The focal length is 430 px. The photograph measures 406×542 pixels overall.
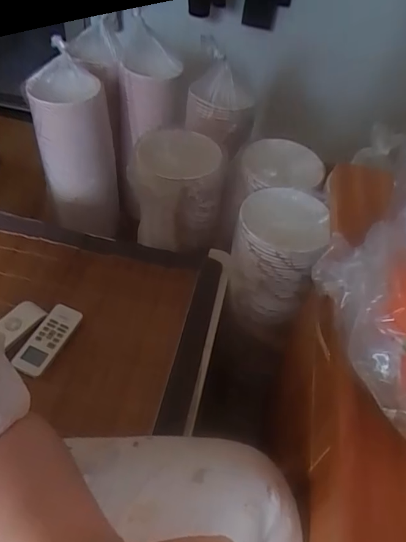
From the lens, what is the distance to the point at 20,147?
5.591 feet

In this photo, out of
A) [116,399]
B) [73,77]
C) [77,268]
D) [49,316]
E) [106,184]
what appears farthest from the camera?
[106,184]

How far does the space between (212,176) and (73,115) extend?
0.374m

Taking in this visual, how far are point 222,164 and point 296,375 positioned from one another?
484mm

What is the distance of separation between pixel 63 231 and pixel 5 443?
0.630 meters

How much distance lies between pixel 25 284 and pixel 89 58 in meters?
0.663

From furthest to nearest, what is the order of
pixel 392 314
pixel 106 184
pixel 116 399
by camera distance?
pixel 106 184, pixel 116 399, pixel 392 314

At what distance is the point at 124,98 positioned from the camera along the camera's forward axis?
1.156m

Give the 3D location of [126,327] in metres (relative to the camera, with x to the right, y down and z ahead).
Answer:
(-0.142, 0.104, 0.791)

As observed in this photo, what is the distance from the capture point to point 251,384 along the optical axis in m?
1.000

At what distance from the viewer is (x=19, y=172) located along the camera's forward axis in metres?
1.759

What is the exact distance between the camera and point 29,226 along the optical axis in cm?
89.2

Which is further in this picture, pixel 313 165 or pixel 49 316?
pixel 313 165

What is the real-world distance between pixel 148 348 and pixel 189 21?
1002 millimetres

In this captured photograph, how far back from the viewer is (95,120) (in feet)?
3.725

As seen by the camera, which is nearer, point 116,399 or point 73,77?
point 116,399

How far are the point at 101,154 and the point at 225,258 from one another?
1.777 feet

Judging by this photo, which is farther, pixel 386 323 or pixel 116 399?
pixel 116 399

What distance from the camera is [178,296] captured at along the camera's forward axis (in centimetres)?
81.8

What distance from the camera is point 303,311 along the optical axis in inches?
31.28

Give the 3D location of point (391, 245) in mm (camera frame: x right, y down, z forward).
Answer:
(133, -18, 302)

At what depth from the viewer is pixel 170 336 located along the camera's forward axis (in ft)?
2.501

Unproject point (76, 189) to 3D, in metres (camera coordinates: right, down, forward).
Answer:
(-0.329, -0.213, 1.116)
